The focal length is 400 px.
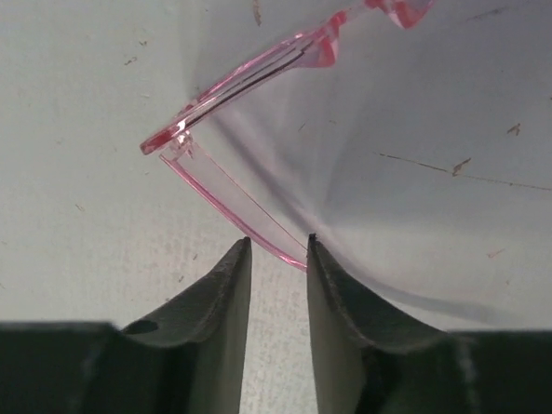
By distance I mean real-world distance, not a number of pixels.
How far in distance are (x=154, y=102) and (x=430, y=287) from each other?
13.1 cm

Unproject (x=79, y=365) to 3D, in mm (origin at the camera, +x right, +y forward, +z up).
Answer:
(-15, 31, -12)

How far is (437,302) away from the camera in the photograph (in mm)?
161

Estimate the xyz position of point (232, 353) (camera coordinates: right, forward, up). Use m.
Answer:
(-0.010, 0.089, -0.032)

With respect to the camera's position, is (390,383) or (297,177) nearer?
(390,383)

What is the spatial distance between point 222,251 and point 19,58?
0.377 ft

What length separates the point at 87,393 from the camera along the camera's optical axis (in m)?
0.031

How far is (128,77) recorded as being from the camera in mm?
155

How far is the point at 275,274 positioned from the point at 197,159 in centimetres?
5.9

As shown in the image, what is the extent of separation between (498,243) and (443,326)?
0.139ft

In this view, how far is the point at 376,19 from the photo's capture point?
12.6cm

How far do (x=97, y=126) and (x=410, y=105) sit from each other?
124 mm

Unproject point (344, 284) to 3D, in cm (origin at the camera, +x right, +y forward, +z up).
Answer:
(1.7, 9.8, -1.9)

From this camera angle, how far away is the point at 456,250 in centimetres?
15.0

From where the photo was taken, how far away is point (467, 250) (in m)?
0.149

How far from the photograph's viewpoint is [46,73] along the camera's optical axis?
6.39 inches

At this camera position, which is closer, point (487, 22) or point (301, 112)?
point (487, 22)

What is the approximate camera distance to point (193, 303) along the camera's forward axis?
0.086 meters

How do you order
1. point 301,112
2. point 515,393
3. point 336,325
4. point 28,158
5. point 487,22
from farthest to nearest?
point 28,158 > point 301,112 > point 487,22 > point 336,325 > point 515,393

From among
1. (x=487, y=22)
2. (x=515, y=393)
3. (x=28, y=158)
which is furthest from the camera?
(x=28, y=158)

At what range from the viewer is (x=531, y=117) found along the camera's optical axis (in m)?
0.127

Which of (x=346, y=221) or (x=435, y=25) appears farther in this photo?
(x=346, y=221)

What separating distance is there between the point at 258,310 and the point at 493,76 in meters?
0.132
